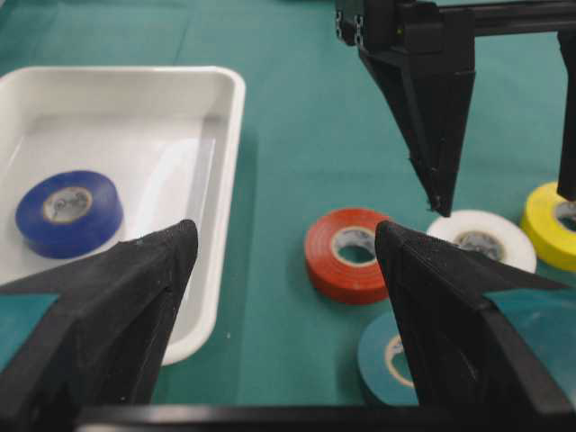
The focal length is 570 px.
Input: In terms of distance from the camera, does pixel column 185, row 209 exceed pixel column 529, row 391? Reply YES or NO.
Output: YES
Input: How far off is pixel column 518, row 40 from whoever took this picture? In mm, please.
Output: Around 614 mm
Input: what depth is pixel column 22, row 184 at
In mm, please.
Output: Around 479 mm
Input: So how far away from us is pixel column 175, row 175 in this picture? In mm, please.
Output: Around 484 mm
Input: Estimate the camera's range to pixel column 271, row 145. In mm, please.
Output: Around 509 mm
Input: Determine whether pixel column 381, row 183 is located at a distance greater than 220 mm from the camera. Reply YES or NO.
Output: YES
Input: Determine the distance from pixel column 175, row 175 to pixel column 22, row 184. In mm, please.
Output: Around 129 mm
